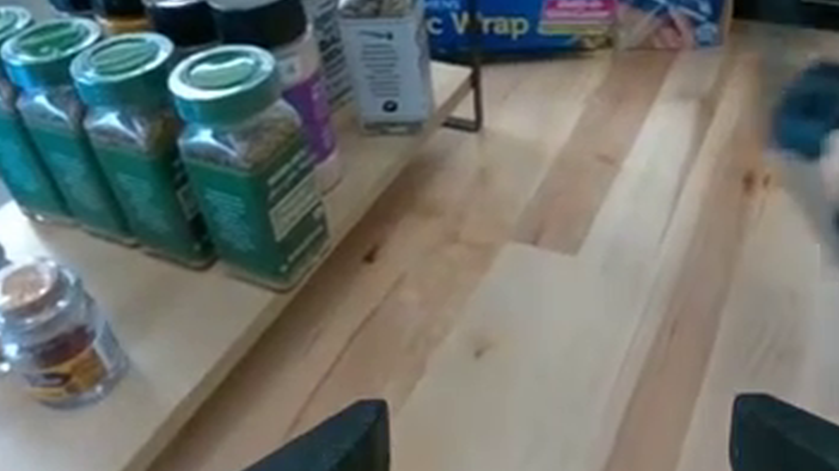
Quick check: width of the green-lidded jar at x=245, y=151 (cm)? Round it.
About 5 centimeters, judging by the image.

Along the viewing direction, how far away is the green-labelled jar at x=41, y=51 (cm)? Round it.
It's 34 centimeters away.

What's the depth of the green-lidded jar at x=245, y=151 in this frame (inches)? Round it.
Somewhere near 13 inches.

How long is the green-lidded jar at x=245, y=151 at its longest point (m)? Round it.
0.11 meters end to end.

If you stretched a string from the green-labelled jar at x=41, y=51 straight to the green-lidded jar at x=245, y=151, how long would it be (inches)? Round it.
About 4 inches apart.

